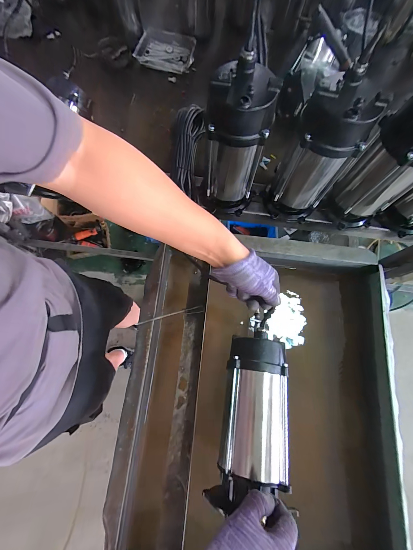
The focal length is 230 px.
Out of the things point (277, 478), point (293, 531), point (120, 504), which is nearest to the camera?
point (293, 531)

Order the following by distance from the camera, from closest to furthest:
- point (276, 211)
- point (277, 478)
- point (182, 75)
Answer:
point (277, 478) < point (276, 211) < point (182, 75)

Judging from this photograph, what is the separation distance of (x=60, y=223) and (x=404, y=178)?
5.325 feet

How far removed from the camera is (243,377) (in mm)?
444

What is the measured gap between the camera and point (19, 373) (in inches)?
11.64

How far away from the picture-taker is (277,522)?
0.283 meters

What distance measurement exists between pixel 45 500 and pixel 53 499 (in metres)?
0.034

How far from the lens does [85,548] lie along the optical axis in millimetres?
983

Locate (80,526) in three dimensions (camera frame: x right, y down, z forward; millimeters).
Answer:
(-555, 1113, 1024)

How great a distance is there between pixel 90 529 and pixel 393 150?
5.580ft

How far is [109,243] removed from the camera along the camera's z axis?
1.449 metres

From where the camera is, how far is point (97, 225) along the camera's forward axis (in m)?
1.406

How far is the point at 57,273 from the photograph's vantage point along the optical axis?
513 millimetres

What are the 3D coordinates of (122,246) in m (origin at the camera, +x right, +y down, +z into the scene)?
(-0.542, -0.186, 1.500)

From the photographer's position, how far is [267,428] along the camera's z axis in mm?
397

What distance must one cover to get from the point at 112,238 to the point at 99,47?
3.021ft

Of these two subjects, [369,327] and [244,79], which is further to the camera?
[369,327]

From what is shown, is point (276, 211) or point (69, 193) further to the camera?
point (276, 211)

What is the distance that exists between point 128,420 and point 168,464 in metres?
0.119

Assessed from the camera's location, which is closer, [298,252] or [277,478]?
[277,478]

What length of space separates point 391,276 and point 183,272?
848 mm

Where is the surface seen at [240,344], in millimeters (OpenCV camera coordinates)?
(69, 143, 477)

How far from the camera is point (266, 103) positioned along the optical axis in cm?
36.2
